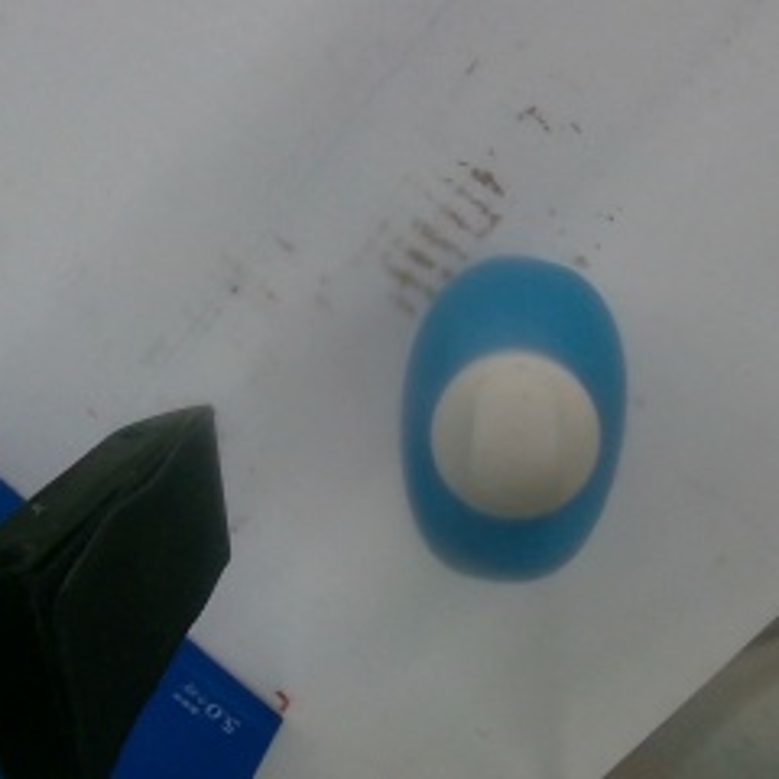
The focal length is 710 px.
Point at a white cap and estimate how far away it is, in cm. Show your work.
Pixel: (517, 426)
Edges: (457, 376), (572, 491)
Size in pixels = √((572 − 457)² + (491 − 376)²) = 163 px
True size ≈ 3.1 cm
Distance from the camera = focal length × true size ÷ size in pixels = 710 × 3.1 ÷ 163 = 13.5 cm
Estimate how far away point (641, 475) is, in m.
0.327
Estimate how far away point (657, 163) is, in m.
0.304
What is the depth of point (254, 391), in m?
0.331
